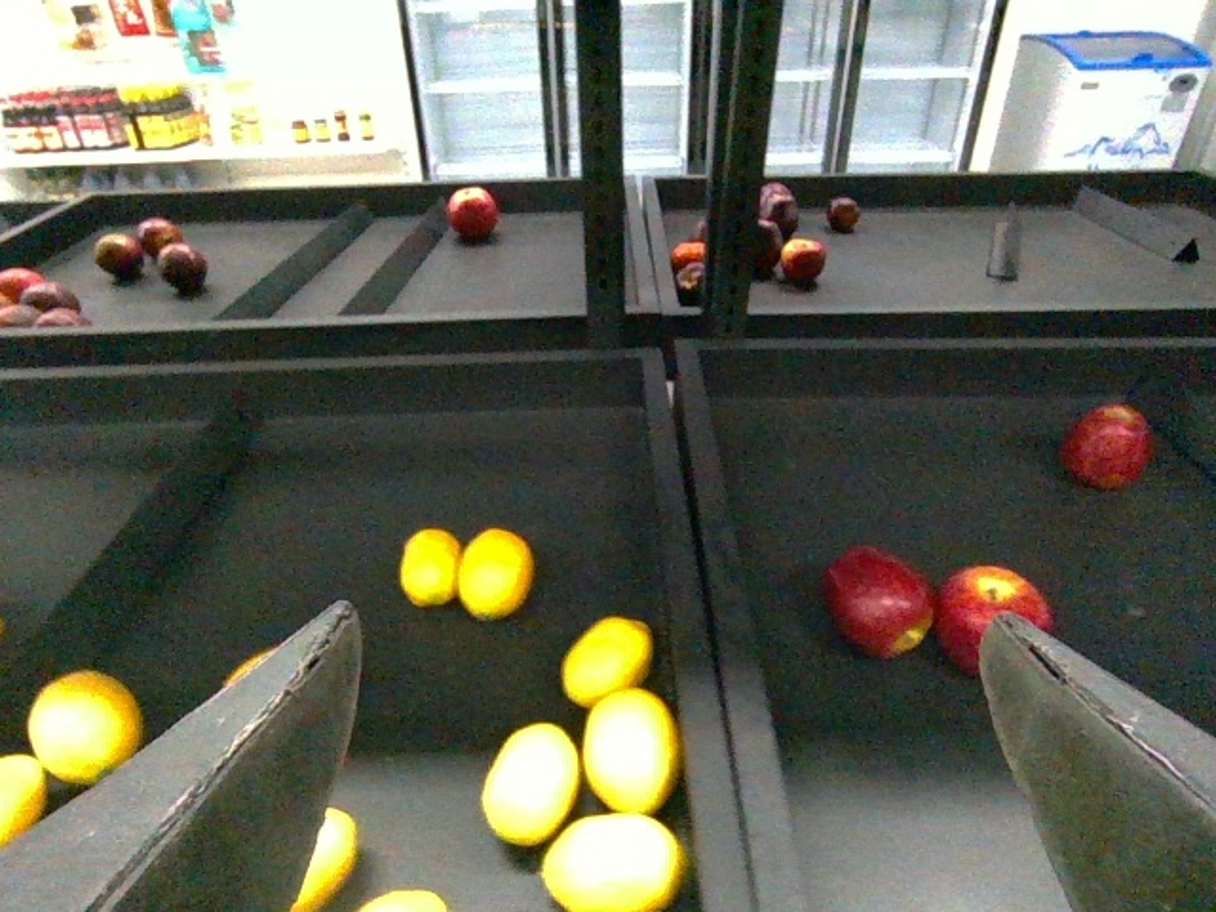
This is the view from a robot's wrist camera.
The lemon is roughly 6.2 cm across.
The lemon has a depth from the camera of 48.5 cm.
